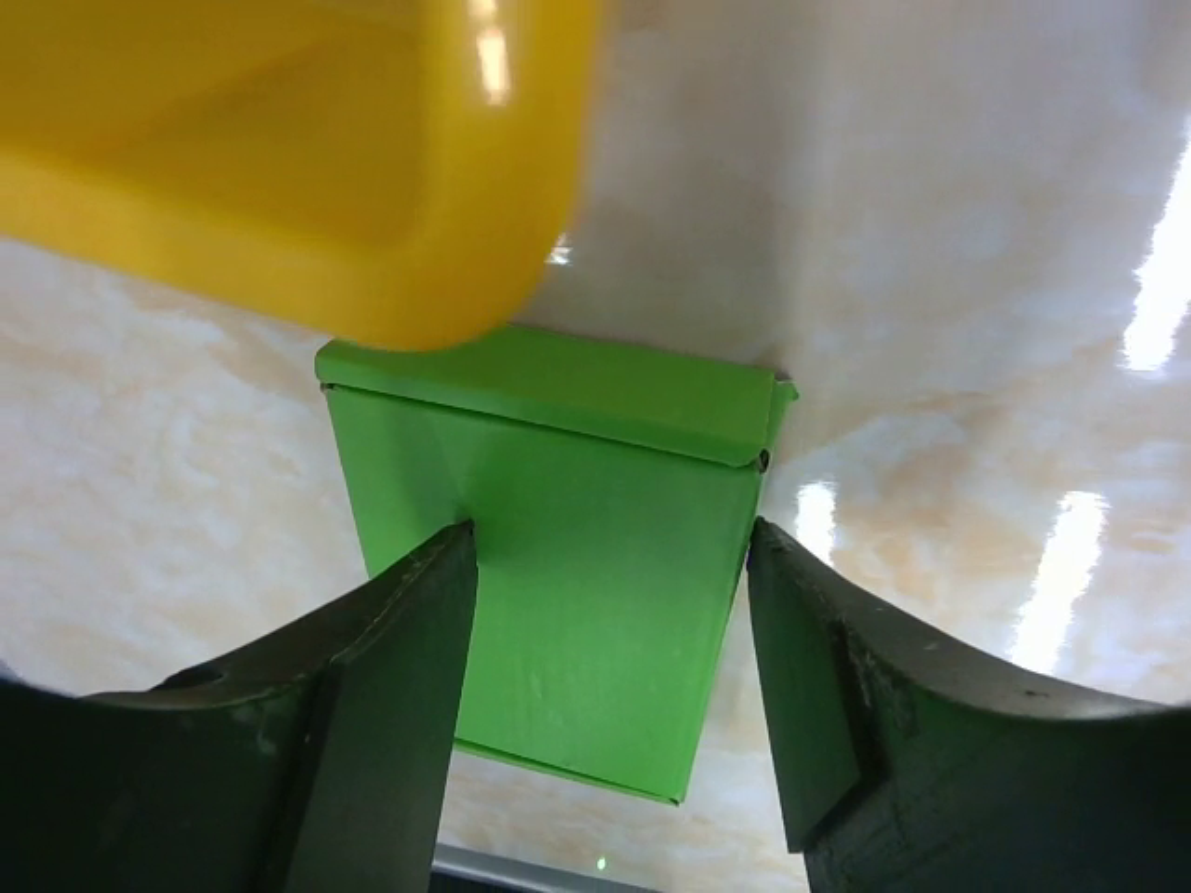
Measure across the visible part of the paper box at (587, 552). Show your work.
Actual span: about 8.2 cm
Edges: (348, 490), (736, 591)
Apparent span = sqrt((736 - 348)^2 + (591 - 490)^2) = 401 px
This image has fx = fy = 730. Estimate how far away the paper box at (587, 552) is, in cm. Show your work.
Distance = focal length * actual span / apparent span = 730 * 8.2 / 401 = 14.9 cm
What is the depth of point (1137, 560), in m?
0.144
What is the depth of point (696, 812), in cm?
24.9
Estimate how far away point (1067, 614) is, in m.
0.157
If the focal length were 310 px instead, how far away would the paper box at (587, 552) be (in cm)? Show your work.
Distance = focal length * actual span / apparent span = 310 * 8.2 / 401 = 6.3 cm
